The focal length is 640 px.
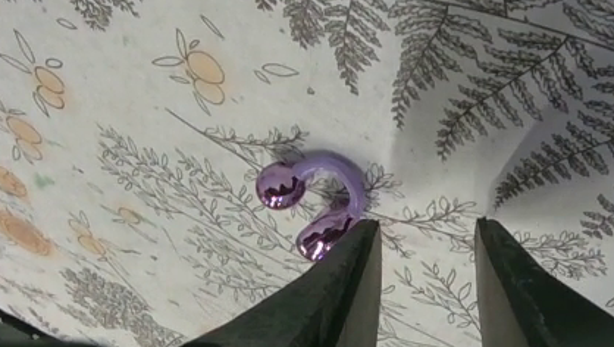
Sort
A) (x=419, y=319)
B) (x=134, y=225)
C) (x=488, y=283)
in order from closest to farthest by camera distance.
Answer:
(x=488, y=283) → (x=419, y=319) → (x=134, y=225)

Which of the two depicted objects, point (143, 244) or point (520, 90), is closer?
point (520, 90)

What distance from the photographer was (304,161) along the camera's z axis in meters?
0.17

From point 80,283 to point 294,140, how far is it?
0.592 feet

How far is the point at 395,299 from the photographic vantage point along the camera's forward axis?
0.20 metres

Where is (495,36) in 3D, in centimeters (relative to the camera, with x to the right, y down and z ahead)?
(3.6, -2.6, 11.6)

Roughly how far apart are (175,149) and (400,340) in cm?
9.6

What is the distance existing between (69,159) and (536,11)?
6.70 inches

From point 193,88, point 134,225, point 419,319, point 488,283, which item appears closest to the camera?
point 488,283

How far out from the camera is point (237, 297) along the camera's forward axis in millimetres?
247

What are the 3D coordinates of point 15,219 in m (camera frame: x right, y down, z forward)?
(-0.117, 0.019, 0.287)

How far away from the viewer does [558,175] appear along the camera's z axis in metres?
0.13

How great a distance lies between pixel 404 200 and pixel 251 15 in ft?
0.19

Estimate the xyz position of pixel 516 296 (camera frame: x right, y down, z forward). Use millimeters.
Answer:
(31, 18, 90)

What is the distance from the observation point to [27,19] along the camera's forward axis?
0.18m

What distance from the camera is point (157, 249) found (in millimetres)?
248

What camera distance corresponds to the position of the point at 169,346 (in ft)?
1.04

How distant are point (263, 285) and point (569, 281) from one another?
0.368 ft

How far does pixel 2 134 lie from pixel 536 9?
193mm

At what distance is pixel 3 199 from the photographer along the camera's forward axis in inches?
10.95

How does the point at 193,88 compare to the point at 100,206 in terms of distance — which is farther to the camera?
the point at 100,206

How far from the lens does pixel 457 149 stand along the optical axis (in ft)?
0.46

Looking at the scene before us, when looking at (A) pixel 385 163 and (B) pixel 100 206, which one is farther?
(B) pixel 100 206
